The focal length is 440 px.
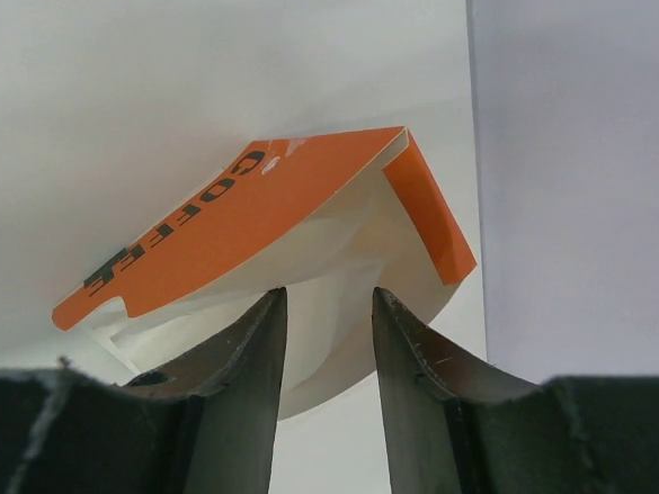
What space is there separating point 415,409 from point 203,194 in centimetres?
16.7

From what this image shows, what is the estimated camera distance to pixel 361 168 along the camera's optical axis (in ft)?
0.39

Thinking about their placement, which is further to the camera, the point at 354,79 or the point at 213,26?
the point at 354,79

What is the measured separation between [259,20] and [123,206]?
0.12 m

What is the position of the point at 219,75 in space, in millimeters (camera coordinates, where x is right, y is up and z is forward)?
(-55, 85, 219)

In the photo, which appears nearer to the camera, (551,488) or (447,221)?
(551,488)

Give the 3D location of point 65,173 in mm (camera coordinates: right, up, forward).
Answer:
(-116, 32, 193)

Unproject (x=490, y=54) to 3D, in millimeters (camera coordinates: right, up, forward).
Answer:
(112, 133, 302)

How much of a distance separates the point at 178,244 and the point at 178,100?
0.274 feet

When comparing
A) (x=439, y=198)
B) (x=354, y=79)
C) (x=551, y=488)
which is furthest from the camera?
(x=354, y=79)

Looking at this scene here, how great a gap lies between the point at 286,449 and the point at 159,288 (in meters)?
0.20

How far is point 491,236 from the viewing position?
1.162ft

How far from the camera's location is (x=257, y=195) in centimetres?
15.9

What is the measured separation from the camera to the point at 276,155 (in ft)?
0.60

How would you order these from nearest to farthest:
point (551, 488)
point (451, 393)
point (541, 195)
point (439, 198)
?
1. point (551, 488)
2. point (451, 393)
3. point (439, 198)
4. point (541, 195)

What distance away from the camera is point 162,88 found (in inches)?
8.12

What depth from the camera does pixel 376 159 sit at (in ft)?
0.39

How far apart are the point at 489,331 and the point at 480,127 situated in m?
0.18

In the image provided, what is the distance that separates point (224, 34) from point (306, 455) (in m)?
0.27

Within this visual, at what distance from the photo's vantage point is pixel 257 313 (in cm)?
11.4

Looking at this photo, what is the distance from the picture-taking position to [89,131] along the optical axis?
19.4 cm

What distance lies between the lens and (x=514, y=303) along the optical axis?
358 mm

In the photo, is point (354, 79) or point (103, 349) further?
point (354, 79)
